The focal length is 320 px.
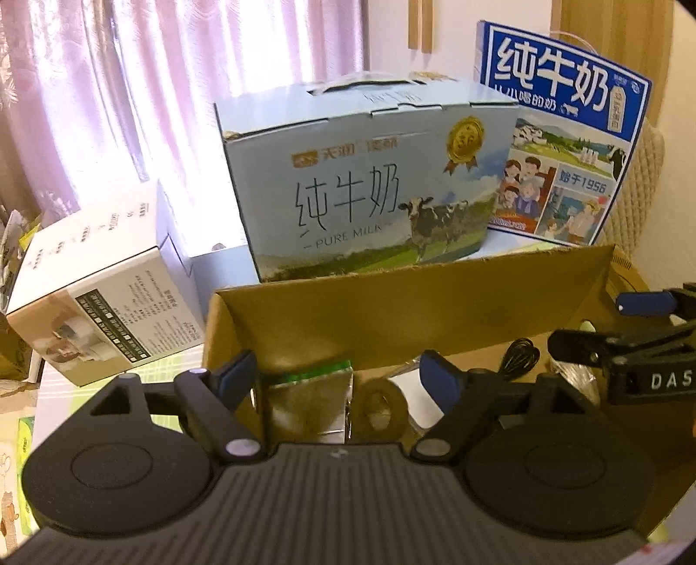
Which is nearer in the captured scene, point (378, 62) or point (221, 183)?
point (378, 62)

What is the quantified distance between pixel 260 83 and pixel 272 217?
0.977m

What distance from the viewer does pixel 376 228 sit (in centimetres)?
28.4

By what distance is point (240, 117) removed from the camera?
205 millimetres

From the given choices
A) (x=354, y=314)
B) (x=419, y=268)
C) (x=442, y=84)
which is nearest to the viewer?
(x=419, y=268)

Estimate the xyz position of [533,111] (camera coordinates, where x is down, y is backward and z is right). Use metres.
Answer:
(-0.186, -0.283, 0.219)

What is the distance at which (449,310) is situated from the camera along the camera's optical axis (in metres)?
0.234

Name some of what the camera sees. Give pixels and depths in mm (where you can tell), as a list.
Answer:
- cardboard box [391, 317]: 229 mm
- braided cord ring [383, 406]
- silver-green foil pack [306, 404]: 235 mm

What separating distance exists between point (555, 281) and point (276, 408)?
255 millimetres

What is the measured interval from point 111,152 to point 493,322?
126.0 centimetres

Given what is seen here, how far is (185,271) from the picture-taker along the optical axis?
12.18 inches

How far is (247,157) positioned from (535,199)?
356 mm

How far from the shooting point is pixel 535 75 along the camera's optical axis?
0.253 m

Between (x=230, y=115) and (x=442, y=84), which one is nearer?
(x=230, y=115)

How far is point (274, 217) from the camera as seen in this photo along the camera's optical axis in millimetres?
235

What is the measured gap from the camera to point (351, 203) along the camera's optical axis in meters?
0.254

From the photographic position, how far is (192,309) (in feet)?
0.914

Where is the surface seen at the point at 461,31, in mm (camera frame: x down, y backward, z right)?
(-477, -463, 238)
